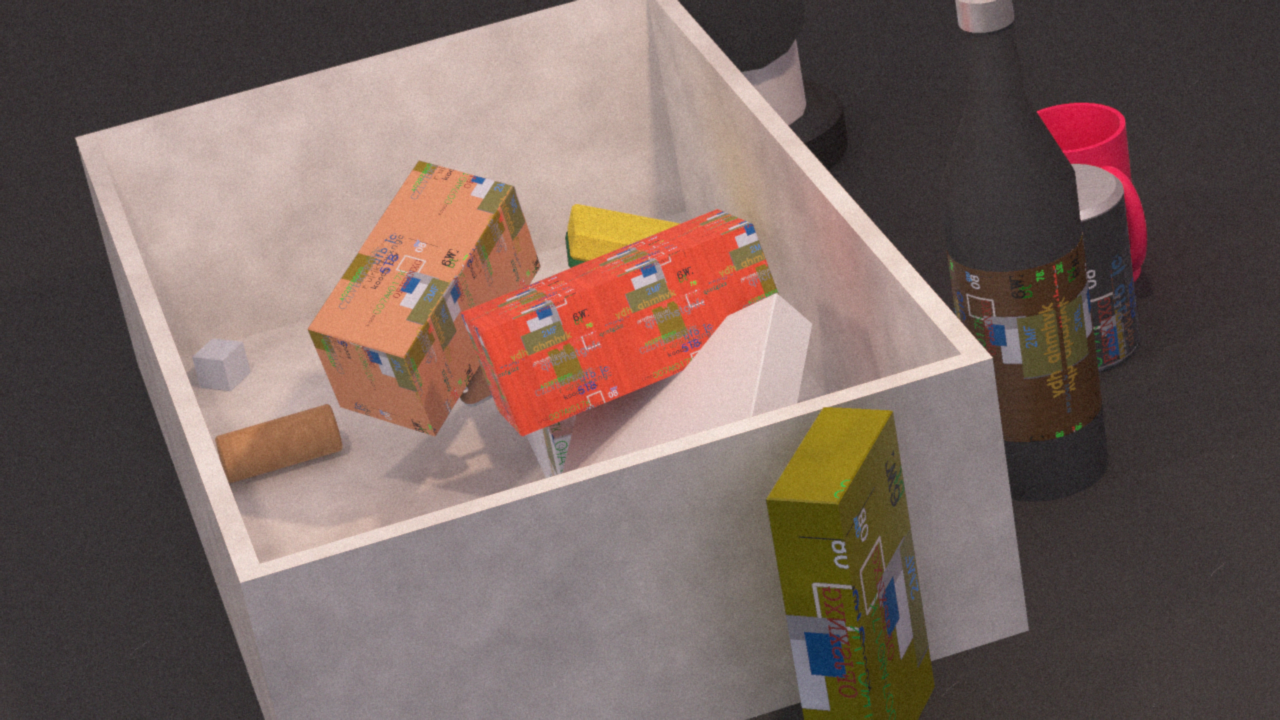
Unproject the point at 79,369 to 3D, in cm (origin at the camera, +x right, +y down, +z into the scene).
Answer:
(-37.8, 0.6, 224.6)

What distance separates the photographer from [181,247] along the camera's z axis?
2199mm

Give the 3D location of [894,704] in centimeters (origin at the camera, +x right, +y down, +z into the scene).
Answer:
(13.0, 17.6, 170.0)

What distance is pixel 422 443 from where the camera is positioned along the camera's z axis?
2073 millimetres

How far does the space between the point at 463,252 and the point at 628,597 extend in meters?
0.32

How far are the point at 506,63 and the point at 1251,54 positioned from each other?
21.55 inches

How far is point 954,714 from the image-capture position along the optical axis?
5.696 feet

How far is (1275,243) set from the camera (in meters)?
2.12

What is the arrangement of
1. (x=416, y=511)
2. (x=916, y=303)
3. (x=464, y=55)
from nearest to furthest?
(x=916, y=303), (x=416, y=511), (x=464, y=55)

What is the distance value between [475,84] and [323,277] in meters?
0.17

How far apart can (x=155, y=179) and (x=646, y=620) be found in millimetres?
610

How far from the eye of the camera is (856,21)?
2.53 m

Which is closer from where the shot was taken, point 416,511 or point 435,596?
point 435,596

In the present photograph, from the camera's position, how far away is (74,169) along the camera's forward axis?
253.8cm

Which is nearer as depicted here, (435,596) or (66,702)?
(435,596)

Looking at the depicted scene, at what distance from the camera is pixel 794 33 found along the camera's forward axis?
2255mm

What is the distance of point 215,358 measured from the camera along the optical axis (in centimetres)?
216.7
